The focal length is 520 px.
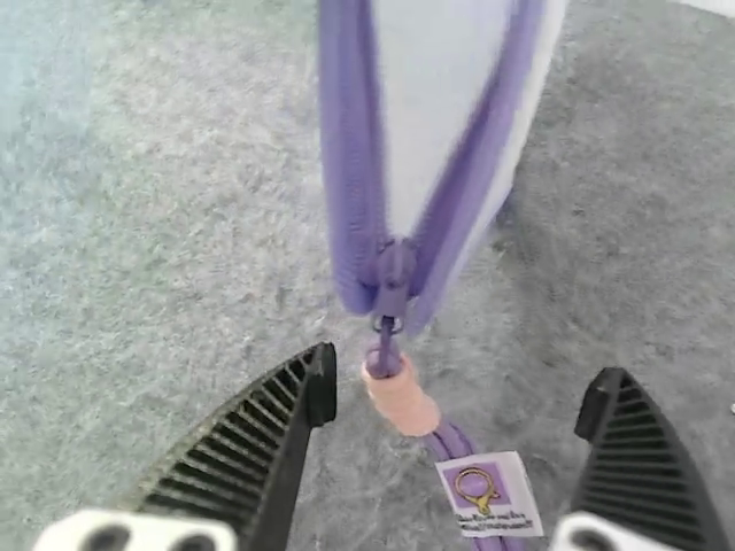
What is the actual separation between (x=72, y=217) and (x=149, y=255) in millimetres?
63

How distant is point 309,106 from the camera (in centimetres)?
34.1

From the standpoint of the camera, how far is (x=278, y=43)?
376 mm

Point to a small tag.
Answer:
(488,495)

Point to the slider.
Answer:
[388, 317]

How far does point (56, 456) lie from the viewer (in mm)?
244

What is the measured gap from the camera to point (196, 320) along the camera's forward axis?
27.2 centimetres

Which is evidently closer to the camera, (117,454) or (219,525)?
(219,525)

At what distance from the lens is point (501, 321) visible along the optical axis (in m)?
0.255

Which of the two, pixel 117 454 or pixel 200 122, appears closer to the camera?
pixel 117 454

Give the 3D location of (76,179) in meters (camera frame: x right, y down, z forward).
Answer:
(-0.191, -0.061, 0.329)

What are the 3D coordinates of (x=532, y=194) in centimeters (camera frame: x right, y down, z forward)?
(8.6, -4.6, 29.1)

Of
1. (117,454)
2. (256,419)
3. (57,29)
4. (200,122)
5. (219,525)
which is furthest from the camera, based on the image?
(57,29)

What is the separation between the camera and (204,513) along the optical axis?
7.9 centimetres

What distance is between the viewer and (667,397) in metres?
0.230

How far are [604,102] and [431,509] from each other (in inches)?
10.06

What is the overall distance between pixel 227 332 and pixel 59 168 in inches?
6.91

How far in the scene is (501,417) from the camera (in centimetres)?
23.3

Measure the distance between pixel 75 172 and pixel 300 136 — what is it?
0.478 feet

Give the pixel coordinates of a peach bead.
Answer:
[400,397]
